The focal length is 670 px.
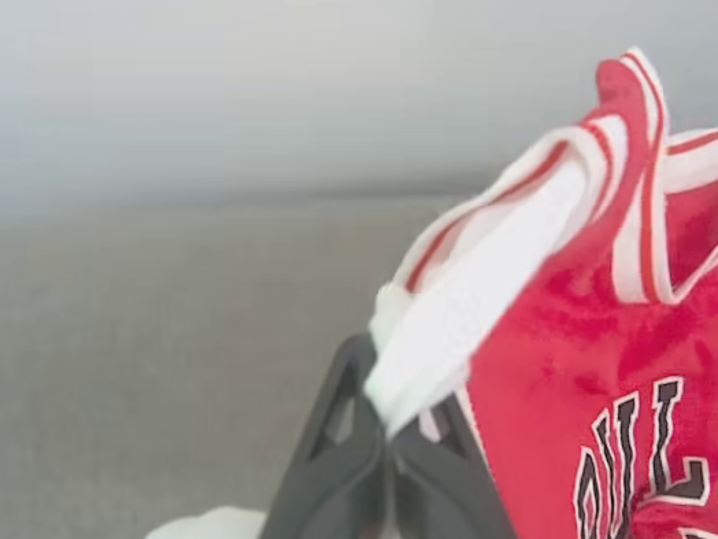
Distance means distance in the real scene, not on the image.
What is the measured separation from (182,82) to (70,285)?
0.205 meters

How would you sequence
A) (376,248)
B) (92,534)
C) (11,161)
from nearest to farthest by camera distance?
(92,534), (376,248), (11,161)

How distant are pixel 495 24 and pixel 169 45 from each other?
0.234 metres

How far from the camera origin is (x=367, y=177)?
63.4 centimetres

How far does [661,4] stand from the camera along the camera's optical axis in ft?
1.509

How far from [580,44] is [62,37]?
374 millimetres

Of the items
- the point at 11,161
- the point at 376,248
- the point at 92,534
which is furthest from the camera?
the point at 11,161

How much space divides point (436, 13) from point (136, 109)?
0.247 metres

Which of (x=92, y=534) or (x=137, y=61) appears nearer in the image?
(x=92, y=534)

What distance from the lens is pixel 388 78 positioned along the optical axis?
520 mm

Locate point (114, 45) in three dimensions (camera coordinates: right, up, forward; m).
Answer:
(-0.174, 0.159, 0.479)

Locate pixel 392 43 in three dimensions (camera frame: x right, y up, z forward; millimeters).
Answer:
(24, 165, 486)

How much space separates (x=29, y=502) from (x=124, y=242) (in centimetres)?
14.6

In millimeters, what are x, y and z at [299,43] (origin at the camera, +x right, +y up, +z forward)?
(-44, 163, 482)

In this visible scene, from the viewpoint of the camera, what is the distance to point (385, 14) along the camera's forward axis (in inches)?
18.16

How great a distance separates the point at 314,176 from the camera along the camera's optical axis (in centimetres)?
62.4

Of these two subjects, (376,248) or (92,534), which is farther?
(376,248)

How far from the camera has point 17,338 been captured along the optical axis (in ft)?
1.174

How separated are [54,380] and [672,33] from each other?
47.4 centimetres

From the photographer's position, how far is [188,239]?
40.0 cm

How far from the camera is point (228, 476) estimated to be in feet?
1.085

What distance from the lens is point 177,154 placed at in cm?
58.2
